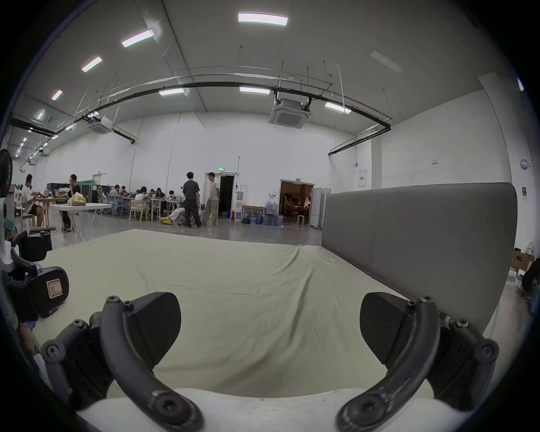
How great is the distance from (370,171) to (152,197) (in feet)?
30.462

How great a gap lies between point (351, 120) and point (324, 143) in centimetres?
187.2

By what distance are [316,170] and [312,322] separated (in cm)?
772.1

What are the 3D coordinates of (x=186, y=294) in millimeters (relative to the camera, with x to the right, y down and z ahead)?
(-305, 290, 493)

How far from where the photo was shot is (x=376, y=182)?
6.473 m

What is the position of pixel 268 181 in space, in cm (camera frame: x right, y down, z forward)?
(-7.1, -155.8, 715.1)

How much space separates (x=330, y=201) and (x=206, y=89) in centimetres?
677.7

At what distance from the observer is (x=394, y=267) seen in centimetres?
58.7

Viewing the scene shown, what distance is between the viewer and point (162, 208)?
487.4cm

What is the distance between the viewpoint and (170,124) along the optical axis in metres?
6.209

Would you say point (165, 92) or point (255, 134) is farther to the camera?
point (255, 134)

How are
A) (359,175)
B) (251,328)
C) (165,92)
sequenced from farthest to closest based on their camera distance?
(359,175), (165,92), (251,328)

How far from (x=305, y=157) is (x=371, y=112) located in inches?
148.97

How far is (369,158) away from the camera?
6.493m

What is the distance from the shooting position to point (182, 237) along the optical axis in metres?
1.299

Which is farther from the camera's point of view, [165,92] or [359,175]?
[359,175]

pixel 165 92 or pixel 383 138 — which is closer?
pixel 165 92

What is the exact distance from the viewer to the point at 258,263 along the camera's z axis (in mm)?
920

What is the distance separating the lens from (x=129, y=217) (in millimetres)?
3949

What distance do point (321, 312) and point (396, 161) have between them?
799.1 cm

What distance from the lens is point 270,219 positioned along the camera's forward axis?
652.9 cm

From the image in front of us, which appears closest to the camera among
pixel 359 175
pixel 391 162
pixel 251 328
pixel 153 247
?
pixel 251 328

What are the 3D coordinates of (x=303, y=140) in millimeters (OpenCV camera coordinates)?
(1633, -3693, 7177)
